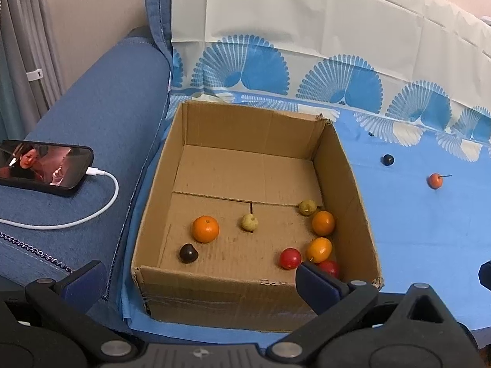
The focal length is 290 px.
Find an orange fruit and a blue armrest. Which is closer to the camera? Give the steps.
Orange fruit: pixel (205, 229), depth ≈ 40.3 cm
Blue armrest: pixel (112, 111), depth ≈ 45.0 cm
Comparison: 40.3 < 45.0
Closer to the camera: orange fruit
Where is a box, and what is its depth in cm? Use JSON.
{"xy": [229, 162], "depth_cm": 53.9}
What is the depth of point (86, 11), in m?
0.783
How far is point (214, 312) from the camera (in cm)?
32.4
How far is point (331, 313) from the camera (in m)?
0.074
